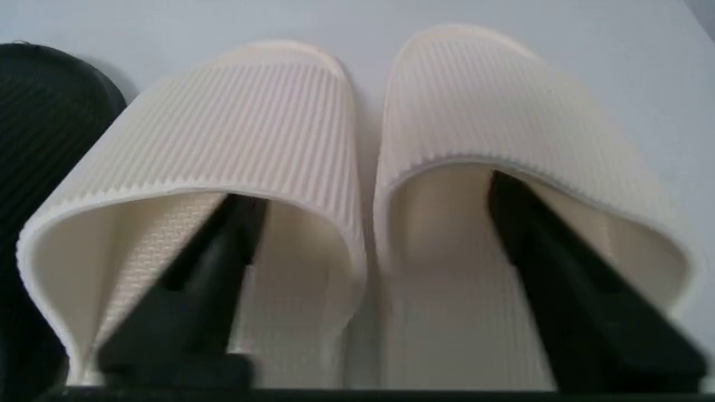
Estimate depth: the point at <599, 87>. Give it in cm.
18 centimetres
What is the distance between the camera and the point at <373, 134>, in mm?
169 millimetres
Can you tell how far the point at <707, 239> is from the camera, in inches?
7 inches
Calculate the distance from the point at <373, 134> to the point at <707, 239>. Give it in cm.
17 centimetres
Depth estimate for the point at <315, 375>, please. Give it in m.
0.14 metres
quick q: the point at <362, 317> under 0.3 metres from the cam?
Yes
